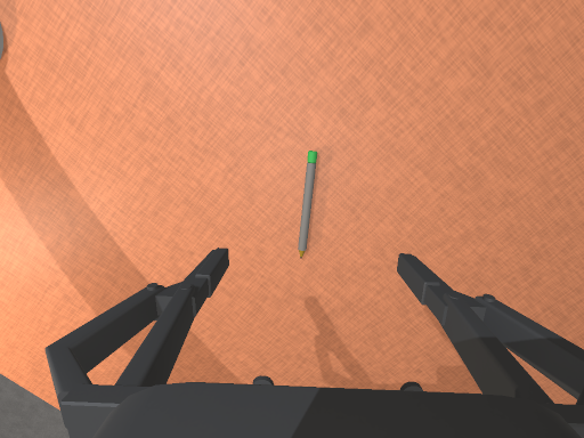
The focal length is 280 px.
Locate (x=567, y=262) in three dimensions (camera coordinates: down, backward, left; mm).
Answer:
(48, -303, -298)

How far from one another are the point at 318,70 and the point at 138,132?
18.8 cm

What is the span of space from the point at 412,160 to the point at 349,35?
0.424 ft

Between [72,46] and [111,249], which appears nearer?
[72,46]

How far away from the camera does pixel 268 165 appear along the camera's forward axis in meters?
0.287

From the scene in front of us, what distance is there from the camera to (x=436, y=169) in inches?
11.06

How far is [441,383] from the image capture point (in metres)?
0.354

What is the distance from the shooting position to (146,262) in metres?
0.323

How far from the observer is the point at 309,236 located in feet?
1.005

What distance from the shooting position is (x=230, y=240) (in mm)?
311

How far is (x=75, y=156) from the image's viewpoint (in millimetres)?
292

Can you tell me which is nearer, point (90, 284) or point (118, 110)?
point (118, 110)

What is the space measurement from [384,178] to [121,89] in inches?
10.79

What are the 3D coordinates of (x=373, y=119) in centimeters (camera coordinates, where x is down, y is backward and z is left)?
(-9.6, -27.0, -7.9)

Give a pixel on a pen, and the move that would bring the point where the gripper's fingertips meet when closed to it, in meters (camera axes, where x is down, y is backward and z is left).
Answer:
(307, 201), offset (-0.044, -0.109, -0.003)

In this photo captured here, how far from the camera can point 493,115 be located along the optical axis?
0.870ft

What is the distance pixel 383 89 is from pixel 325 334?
278 mm

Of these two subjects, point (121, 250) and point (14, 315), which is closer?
point (121, 250)
